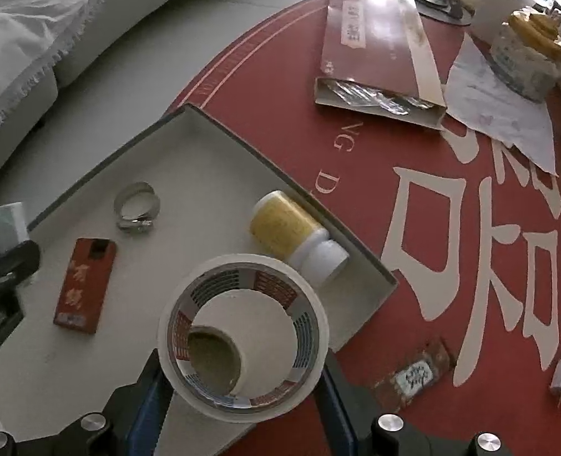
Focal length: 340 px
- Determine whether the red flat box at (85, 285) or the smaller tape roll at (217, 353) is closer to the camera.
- The smaller tape roll.
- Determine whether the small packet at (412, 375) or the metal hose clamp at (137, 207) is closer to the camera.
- The small packet.
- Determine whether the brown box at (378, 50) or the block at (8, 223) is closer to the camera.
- The block.
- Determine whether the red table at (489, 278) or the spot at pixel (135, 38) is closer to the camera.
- The red table at (489, 278).
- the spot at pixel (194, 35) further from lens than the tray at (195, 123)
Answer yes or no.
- Yes.
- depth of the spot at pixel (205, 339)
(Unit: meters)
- 0.179 m.
